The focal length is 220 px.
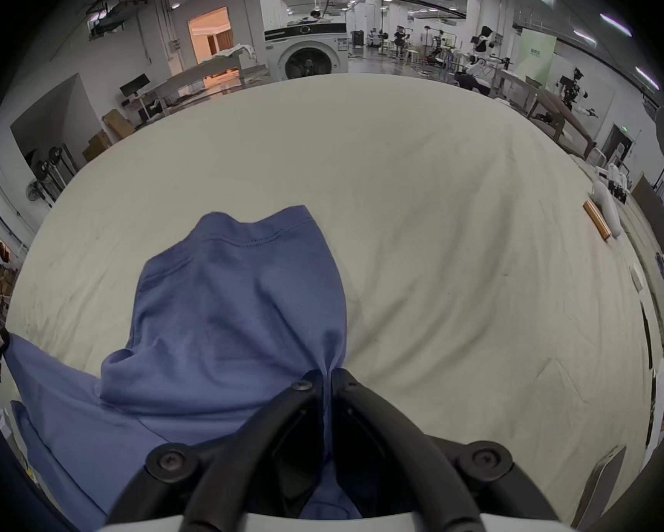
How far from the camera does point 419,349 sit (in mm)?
109

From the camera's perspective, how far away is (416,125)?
0.254 m

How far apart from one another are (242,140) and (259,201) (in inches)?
5.87

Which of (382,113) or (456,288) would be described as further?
(382,113)

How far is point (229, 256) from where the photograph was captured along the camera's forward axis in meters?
0.195

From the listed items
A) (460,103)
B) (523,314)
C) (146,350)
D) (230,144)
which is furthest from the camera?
(460,103)

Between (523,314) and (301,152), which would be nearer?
(523,314)

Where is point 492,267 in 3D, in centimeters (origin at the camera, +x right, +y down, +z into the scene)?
(11.8, 0.0, 13.2)

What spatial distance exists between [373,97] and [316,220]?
0.332 metres

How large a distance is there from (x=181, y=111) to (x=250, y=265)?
71.5 centimetres

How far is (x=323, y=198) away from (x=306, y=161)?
0.065 metres

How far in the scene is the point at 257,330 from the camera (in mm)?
169

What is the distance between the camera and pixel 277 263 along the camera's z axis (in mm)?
188

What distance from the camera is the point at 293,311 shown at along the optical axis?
17.1 cm

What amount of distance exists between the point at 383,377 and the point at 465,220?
0.452 ft

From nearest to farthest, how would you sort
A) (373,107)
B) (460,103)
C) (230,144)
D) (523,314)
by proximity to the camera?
(523,314), (230,144), (373,107), (460,103)

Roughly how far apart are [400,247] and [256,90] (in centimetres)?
60.4

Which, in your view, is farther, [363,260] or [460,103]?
[460,103]

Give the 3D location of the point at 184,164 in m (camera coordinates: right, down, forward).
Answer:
(-0.204, -0.144, 0.239)

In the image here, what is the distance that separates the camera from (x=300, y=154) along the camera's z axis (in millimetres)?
215

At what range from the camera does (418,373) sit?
10.2 centimetres

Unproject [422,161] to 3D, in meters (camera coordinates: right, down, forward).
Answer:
(0.094, -0.110, 0.200)

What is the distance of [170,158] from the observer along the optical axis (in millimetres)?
263
